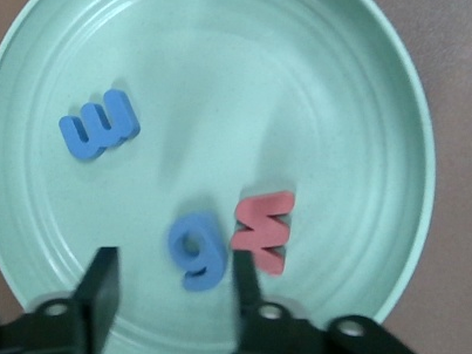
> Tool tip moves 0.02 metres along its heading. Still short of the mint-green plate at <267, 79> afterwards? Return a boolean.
True
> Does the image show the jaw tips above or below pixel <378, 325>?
Above
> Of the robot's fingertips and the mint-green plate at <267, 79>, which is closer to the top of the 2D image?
The mint-green plate at <267, 79>
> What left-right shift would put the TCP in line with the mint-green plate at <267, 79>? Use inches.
1.5 inches to the right
